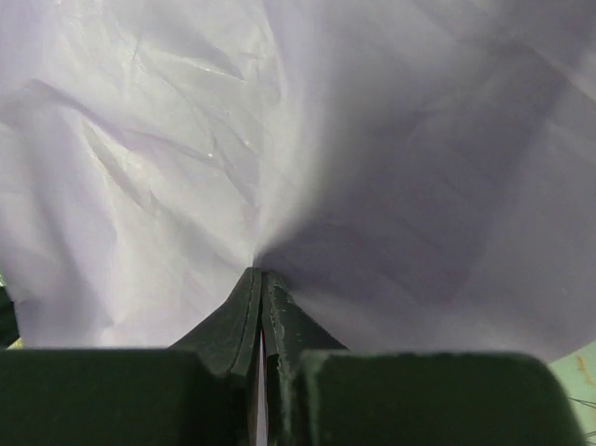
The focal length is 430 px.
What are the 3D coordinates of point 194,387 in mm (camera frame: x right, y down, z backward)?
(-9, 14, -35)

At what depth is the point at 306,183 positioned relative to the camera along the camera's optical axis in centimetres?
13.1

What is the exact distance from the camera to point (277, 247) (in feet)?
0.470

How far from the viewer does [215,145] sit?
14.6cm

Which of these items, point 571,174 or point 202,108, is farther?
point 202,108

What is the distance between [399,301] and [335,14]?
84 mm

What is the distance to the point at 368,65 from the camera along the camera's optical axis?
0.112 metres

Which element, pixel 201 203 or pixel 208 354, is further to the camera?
pixel 201 203

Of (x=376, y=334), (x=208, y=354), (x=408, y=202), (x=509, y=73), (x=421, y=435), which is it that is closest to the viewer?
(x=421, y=435)

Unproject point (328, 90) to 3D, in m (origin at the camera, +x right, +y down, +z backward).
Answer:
(0.008, -0.037, -0.119)

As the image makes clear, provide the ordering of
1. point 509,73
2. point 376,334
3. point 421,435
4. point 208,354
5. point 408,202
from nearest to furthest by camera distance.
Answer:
1. point 421,435
2. point 208,354
3. point 509,73
4. point 408,202
5. point 376,334

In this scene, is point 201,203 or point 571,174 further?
point 201,203

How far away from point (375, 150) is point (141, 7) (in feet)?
0.316

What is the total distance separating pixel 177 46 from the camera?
14.2 cm

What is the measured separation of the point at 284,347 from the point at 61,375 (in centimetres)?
5.1

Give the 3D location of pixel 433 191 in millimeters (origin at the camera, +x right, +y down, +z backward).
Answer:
(36, -8, -115)

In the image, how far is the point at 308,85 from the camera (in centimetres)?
12.2

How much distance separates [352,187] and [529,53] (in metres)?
0.053

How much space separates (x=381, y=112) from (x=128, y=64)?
9.9cm

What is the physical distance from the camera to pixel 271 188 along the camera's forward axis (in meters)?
0.139

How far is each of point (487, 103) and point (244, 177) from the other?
0.076 m

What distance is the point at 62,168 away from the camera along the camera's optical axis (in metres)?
0.192

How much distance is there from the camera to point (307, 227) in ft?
0.445
